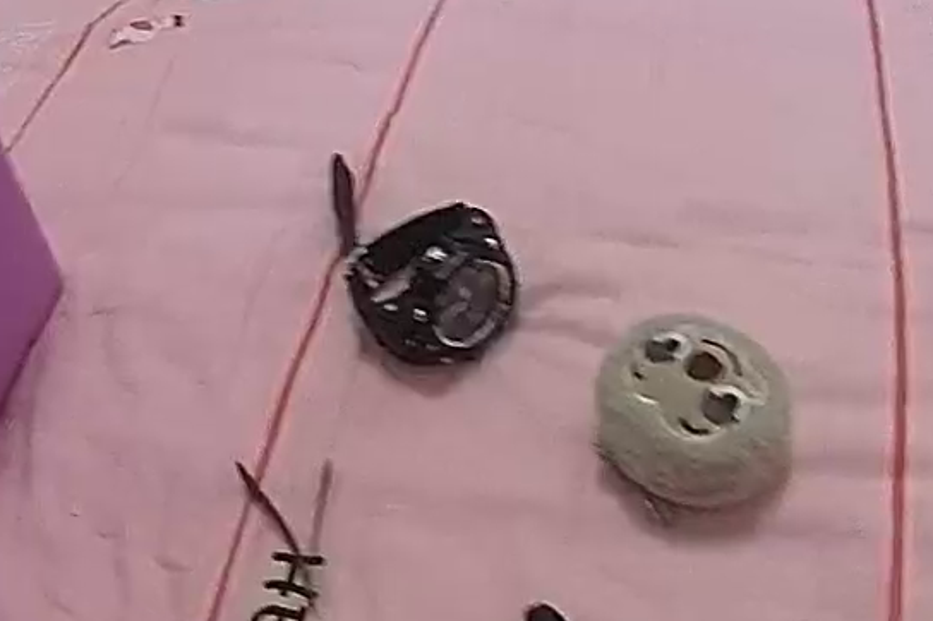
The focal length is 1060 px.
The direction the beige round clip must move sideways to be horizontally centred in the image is left.
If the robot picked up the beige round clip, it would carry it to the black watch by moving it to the left in the frame.
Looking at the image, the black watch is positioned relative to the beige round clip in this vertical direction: up.
